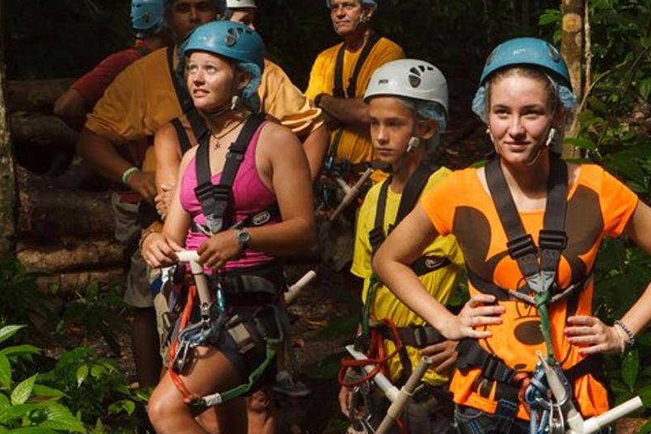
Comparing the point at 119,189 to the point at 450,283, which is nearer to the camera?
the point at 450,283

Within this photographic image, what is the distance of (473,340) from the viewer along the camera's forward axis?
15.2 ft

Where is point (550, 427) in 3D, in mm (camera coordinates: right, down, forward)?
(648, 607, 4403)

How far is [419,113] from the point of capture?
6.12 m

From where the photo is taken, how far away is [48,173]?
12.3m

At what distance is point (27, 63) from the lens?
1435cm

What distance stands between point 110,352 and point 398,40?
965 cm

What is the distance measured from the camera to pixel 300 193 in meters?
5.84

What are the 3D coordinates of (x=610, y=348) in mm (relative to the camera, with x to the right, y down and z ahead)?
(843, 388, 4519)

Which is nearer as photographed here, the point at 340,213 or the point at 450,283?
the point at 450,283

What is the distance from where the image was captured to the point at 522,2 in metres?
22.2

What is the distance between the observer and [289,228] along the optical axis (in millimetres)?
5794

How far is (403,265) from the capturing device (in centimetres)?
506

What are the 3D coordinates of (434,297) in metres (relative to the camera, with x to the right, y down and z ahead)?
(0.39, 0.29, 5.48)

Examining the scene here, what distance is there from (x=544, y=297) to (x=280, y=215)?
5.52 feet

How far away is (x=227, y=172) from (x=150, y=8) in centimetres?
295

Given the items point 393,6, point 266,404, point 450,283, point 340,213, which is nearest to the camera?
point 450,283

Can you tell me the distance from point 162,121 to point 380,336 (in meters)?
1.86

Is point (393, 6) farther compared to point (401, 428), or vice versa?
point (393, 6)

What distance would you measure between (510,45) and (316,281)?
7.82 m

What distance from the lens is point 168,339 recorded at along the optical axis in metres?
6.12

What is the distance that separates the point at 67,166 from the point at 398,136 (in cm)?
674

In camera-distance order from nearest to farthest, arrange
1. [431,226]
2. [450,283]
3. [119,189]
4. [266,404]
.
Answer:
[431,226] → [450,283] → [266,404] → [119,189]
